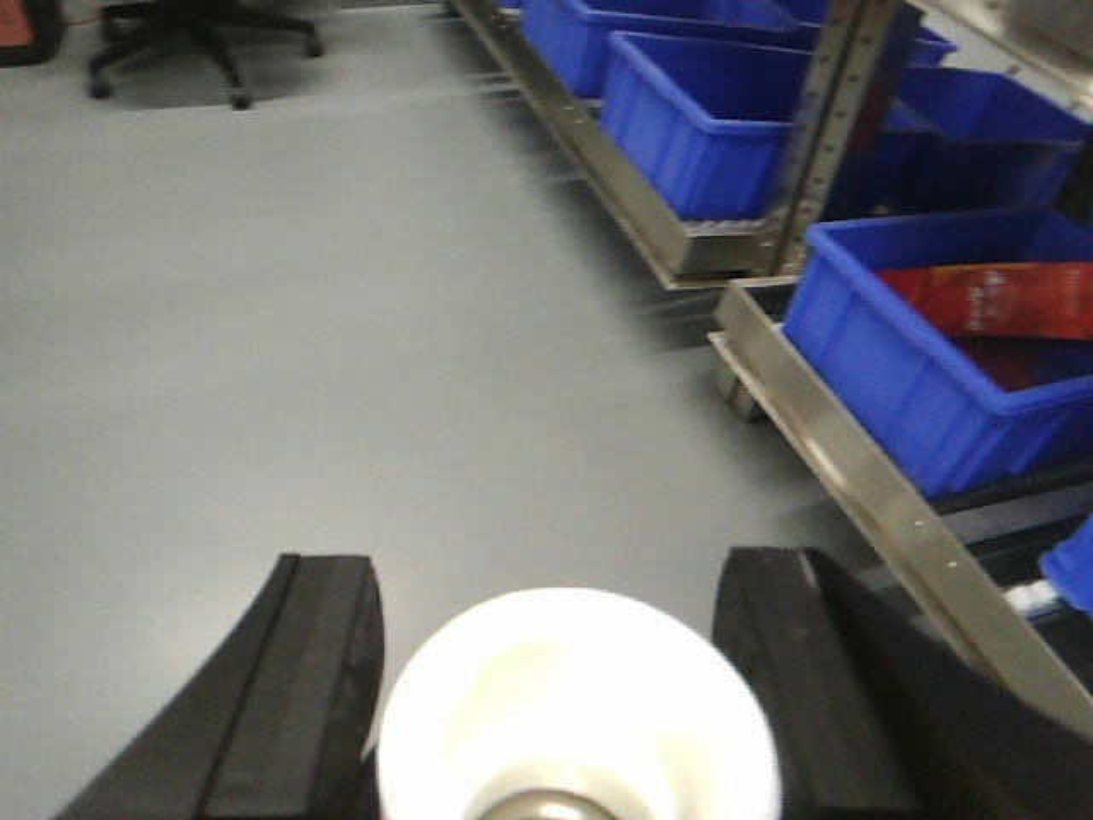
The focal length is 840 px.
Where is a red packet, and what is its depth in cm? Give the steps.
Location: (999, 299)
Opposite edges: (985, 263), (985, 335)
Size in pixels = 335 − 263 = 72 px
True size ≈ 10.1 cm
Distance from the camera = focal length × true size / size in pixels = 840 × 10.1 / 72 = 117.8 cm
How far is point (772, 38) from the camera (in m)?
1.797
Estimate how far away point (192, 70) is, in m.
2.559
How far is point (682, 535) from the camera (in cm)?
135.8
